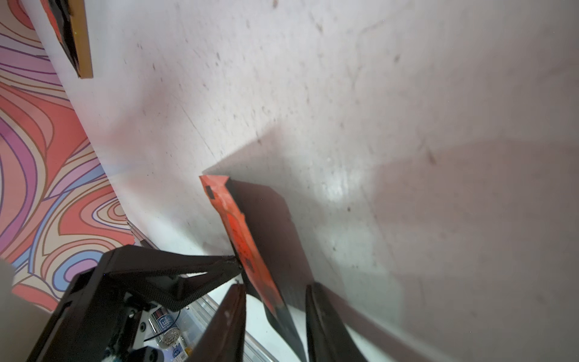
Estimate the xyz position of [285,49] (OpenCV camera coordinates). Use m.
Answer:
(0.002, -0.037, 0.061)

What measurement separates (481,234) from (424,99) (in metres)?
0.03

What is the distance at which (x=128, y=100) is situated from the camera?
0.627ft

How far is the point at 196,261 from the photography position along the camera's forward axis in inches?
5.36

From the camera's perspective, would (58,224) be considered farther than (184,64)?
Yes

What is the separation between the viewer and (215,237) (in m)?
0.17

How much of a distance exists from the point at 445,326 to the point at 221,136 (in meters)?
0.11

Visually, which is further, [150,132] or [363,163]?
[150,132]

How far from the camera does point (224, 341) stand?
0.204ft

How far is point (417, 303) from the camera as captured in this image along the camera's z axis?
65 mm

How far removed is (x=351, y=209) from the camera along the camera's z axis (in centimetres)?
6.9

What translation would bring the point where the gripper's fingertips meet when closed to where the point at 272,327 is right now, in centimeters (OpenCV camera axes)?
(-0.6, 4.6, 4.8)

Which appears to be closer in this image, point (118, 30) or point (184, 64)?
point (184, 64)

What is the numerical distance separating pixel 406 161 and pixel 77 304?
17.5 centimetres

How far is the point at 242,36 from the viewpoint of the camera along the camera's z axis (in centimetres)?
7.0

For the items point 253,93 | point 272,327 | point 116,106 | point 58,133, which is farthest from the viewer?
point 58,133

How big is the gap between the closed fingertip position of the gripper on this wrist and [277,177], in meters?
0.05

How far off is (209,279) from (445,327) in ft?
0.45

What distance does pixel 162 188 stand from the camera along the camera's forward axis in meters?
0.22

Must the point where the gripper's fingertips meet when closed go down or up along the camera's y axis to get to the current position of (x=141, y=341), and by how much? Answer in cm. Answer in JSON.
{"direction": "down", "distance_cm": 6.0}

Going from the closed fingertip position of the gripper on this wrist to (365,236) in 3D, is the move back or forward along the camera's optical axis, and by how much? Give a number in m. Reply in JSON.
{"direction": "back", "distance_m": 0.026}

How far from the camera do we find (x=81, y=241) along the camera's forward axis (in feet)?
1.90

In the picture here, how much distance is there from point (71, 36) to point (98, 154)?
41.5cm

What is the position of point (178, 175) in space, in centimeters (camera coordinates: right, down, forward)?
(-8.5, -0.4, 17.0)

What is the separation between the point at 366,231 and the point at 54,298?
83.9cm

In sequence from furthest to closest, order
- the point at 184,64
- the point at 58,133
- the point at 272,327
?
the point at 58,133 → the point at 272,327 → the point at 184,64

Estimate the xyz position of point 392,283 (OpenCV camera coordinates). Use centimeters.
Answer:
(3.8, 3.2, 6.8)
